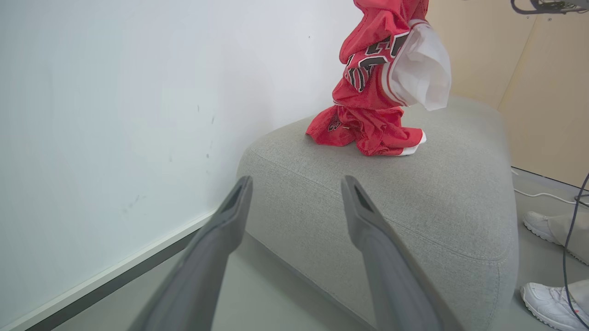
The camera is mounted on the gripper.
**Give the depth of the clothing at 372,92 relative to the camera. In m, please.**
0.367 m.

**Can you estimate how far the seat at 391,198 is from the clothing at 372,92 in m?**
0.178 m.

**How far from the spot at 222,116 is the spot at 355,205 in m?**
0.562 m.

